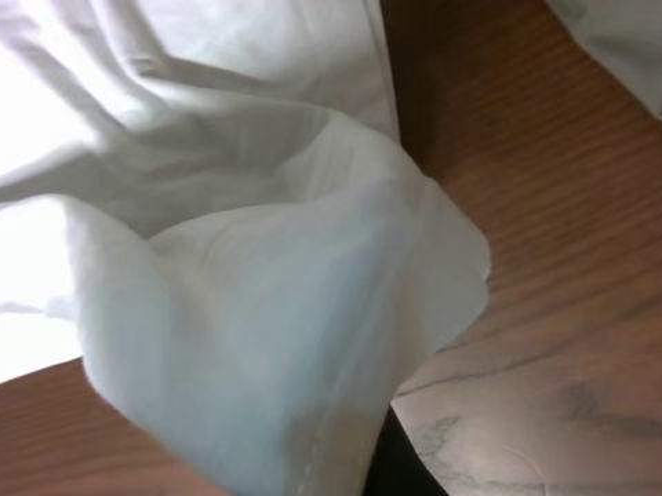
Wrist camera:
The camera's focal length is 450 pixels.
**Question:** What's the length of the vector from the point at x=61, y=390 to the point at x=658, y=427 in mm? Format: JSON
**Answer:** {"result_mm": 289}

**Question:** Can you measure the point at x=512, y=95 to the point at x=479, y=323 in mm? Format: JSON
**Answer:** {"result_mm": 96}

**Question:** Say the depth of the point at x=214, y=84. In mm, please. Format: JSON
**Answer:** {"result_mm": 195}

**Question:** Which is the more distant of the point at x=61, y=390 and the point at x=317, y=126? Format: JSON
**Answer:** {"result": "point at x=61, y=390"}

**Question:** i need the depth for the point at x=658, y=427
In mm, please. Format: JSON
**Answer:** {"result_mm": 185}

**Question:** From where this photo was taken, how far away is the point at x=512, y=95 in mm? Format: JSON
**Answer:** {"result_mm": 176}

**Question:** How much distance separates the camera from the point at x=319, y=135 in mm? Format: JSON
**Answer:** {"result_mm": 188}

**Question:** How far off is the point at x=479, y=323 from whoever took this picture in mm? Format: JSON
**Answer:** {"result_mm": 193}

